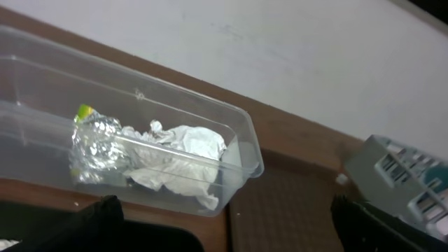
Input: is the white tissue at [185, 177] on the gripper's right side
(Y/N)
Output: N
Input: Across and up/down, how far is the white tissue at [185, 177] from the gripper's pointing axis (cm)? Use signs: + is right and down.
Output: [-4.0, 7.7]
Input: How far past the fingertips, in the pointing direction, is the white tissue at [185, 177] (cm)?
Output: 11.5
